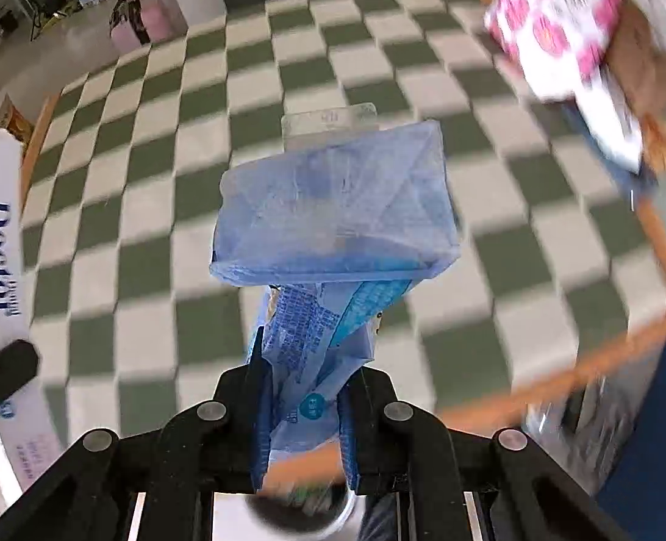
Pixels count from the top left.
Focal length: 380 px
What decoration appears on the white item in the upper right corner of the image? The white item is decorated with a pink floral pattern.
Quick one: depth of the pink-flowered bag at column 550, row 10? ~309 millimeters.
What is the depth separation between the surface at column 490, row 215 and the surface at column 304, row 24, the farther of the two? ~153 millimeters.
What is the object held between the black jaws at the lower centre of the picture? It is a crumpled blue plastic package with printing on it.
The crumpled blue plastic wrapper at column 336, row 218 from the pink-flowered bag at column 550, row 10, distance? ~455 millimeters.
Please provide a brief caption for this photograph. Robotic gripper holding an item above a table
what depth is the crumpled blue plastic wrapper at column 336, row 218 at ~78 millimeters.
